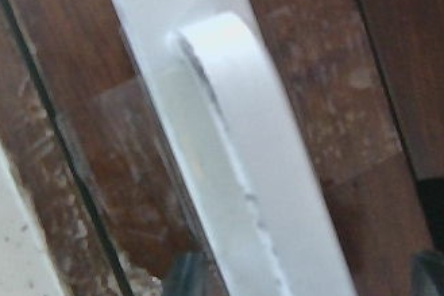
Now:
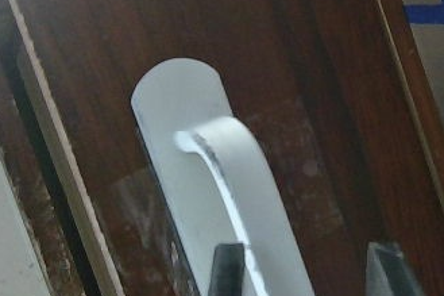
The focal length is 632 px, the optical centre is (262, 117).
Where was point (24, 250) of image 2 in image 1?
[10, 203]
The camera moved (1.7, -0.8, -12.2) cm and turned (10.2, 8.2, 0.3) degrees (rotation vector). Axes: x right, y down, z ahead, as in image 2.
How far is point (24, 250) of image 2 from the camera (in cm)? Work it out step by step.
Match in image 1: (10, 203)
Lens distortion: small
Corrected for the turn = (10, 203) rotated by (-10.2, -8.2, -0.3) degrees = (-116, 335)
Disparity in x = -116 − 24 = -140 px
Pixels from centre = -116 − 262 = -378 px
Depth = (focal length × move right − pixels from centre × move ahead) / disparity = (632 × 1.7 − (-378) × (-12.2)) / (-140) = (1074.4 − 4611.6) / (-140) = -3537.2 / (-140) = 25.3 cm
